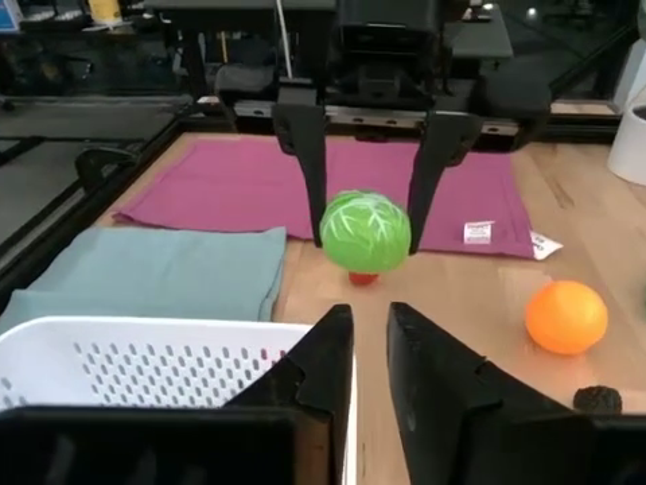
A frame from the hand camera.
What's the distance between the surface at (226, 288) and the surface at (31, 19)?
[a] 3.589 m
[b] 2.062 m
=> b
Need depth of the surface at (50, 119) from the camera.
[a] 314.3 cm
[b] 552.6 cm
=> a
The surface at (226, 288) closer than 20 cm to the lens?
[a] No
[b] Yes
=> a
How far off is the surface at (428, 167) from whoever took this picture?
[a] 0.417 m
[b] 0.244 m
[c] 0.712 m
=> b
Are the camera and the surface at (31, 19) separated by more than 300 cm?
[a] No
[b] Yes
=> a
